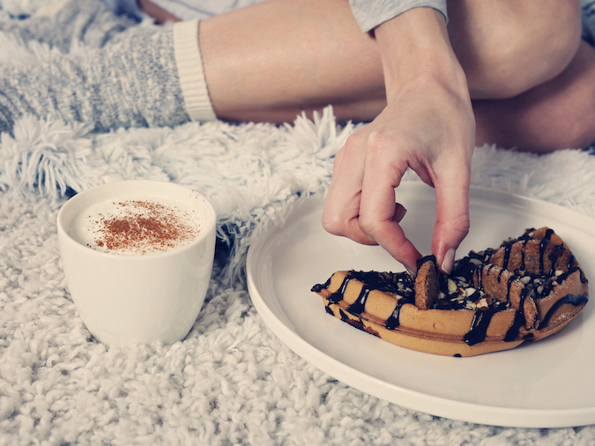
> How wide does the hand have to open to take the white ceramic mug? [mm] Roughly is fine. Return JSON.
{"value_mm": 92}
> What's the biggest dimension of the cappuccino foam? [mm] Roughly is fine. Return JSON.
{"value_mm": 75}
> Tell me how long the dessert on plate is, end to end. [mm] Roughly is fine. Return JSON.
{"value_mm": 158}
> What is the distance between the dessert on plate near 468,299 and the cappuccino foam near 136,226, measured point to point? [mm] Roughly is fine. Return JSON.
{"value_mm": 206}
